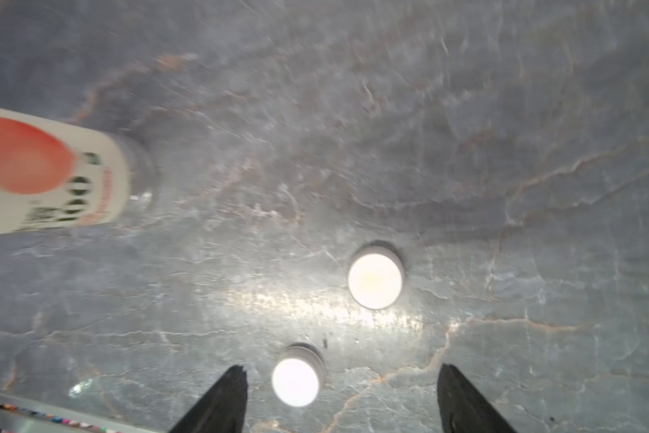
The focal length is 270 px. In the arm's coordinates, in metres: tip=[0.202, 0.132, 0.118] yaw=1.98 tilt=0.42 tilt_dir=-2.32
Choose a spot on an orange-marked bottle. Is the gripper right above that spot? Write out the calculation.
Orange-marked bottle: pixel (36, 172)
Going straight down, the gripper lands at: (366, 295)
Gap right in the image ≈ -0.166 m
Gap up in the image ≈ 0.072 m
Image right, in the arm's axes = (cos(yaw), sin(yaw)) = (cos(1.98), sin(1.98)) = (-0.398, 0.917)
Image up, in the arm's axes = (-sin(yaw), cos(yaw)) = (-0.917, -0.398)
Move = gap right × image right + gap up × image up = -0.166 × (-0.398, 0.917) + 0.072 × (-0.917, -0.398) = (0.000, -0.181) m
Target = tip + move = (0.202, 0.132) + (0.000, -0.181) = (0.202, -0.049) m
Distance to move = √(0.000² + (-0.181)²) = 0.181 m
Lined up (within 0.02 m)? 0.181 ≥ 0.02, so no
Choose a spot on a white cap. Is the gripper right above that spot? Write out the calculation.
White cap: pixel (377, 267)
Going straight down, the gripper lands at: (366, 295)
Gap right in the image ≈ 0.008 m
Gap up in the image ≈ 0.017 m
Image right, in the arm's axes = (cos(yaw), sin(yaw)) = (cos(1.98), sin(1.98)) = (-0.398, 0.917)
Image up, in the arm's axes = (-sin(yaw), cos(yaw)) = (-0.917, -0.398)
Move = gap right × image right + gap up × image up = 0.008 × (-0.398, 0.917) + 0.017 × (-0.917, -0.398) = (-0.019, 0.001) m
Target = tip + move = (0.202, 0.132) + (-0.019, 0.001) = (0.183, 0.133) m
Distance to move = √((-0.019)² + 0.001²) = 0.019 m
Lined up (within 0.02 m)? 0.019 < 0.02, so yes
